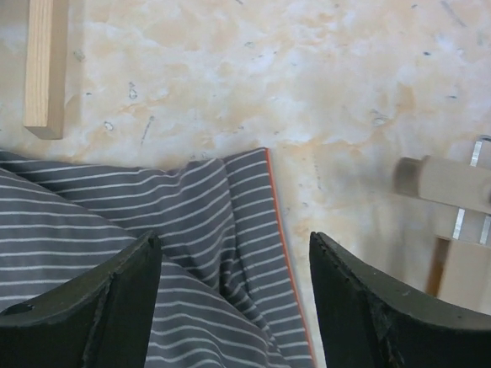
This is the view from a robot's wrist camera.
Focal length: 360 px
- side offset from the gripper to the grey striped underwear: 10 centimetres left
- the grey striped underwear offset from the fingertips along pointing direction: 2 centimetres
